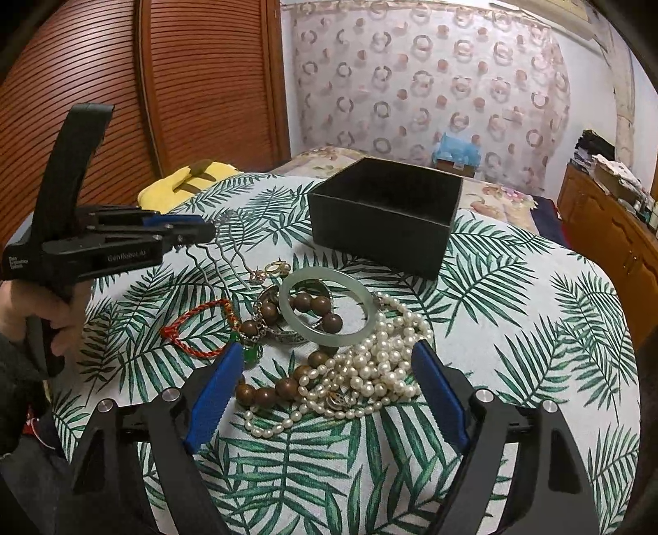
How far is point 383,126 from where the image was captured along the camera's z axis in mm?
1786

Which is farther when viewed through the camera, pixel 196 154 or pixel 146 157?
pixel 196 154

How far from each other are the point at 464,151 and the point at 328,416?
2.056 metres

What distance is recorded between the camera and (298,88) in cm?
180.3

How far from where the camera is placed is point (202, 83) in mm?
702

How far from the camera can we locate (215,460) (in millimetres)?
110

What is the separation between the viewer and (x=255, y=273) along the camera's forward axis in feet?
0.748

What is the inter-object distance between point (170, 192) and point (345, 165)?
0.923m

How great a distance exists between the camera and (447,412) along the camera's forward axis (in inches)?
2.80

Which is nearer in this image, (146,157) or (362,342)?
(362,342)

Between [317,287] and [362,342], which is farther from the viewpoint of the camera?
[317,287]

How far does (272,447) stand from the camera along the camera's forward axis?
0.119m

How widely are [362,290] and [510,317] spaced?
0.132 meters

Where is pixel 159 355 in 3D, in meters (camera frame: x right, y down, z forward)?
(-0.135, 0.063, 0.164)

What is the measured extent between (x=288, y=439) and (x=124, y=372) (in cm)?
14.9

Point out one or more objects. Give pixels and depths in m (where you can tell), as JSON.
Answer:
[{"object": "gold ring", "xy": [276, 268]}, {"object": "pearl necklace", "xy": [370, 379]}, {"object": "red cord bracelet", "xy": [198, 329]}, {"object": "green jade bangle", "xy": [327, 311]}, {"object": "louvred wardrobe", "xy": [123, 82]}, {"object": "open black box", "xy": [387, 214], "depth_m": 0.190}]

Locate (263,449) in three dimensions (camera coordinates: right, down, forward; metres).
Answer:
(-0.037, 0.098, 0.118)

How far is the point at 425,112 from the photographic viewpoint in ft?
5.126
